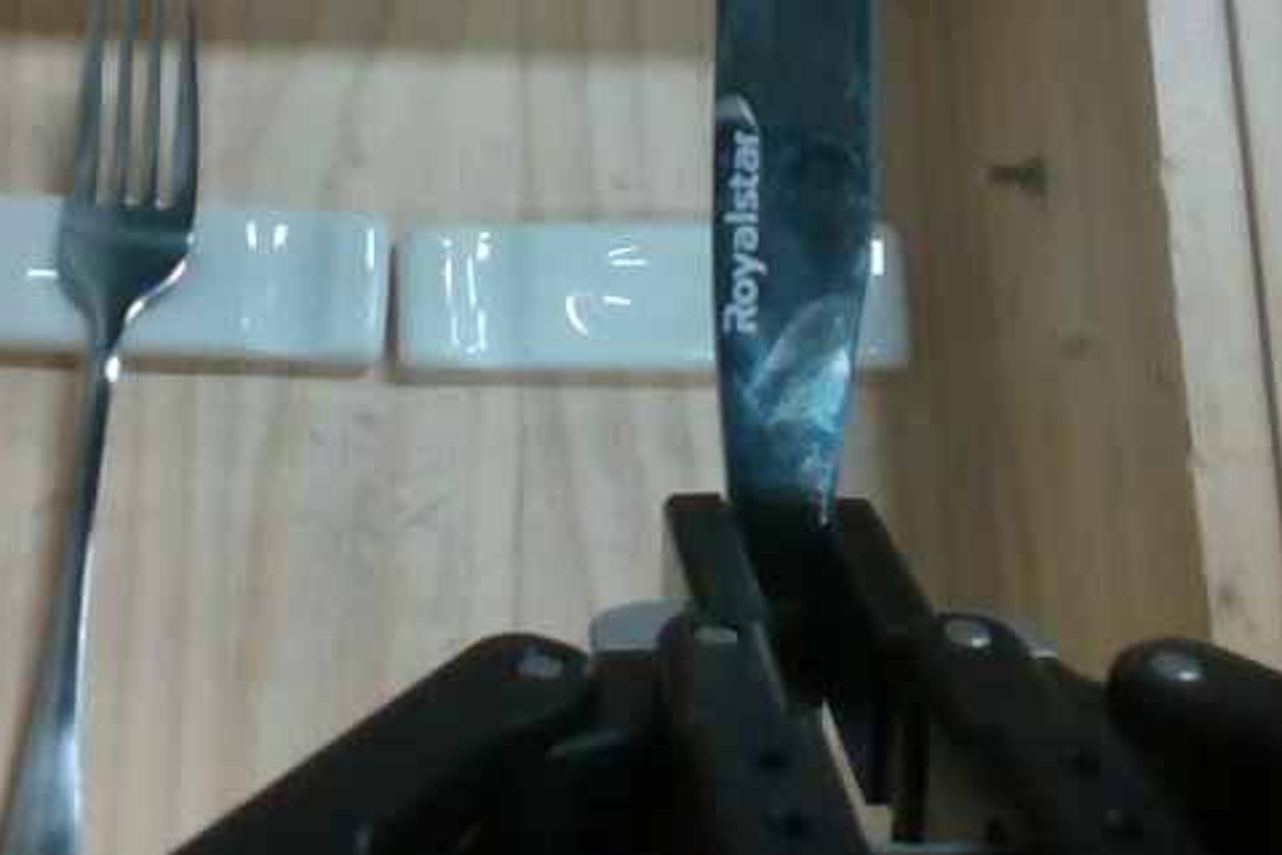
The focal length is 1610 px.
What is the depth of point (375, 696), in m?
0.344
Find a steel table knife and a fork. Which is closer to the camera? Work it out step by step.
Steel table knife: pixel (794, 137), depth ≈ 17.1 cm
Fork: pixel (100, 434), depth ≈ 34.3 cm
Depths: 17.1 < 34.3
Closer to the camera: steel table knife
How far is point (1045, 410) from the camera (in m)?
0.333
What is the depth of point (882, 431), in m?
0.365
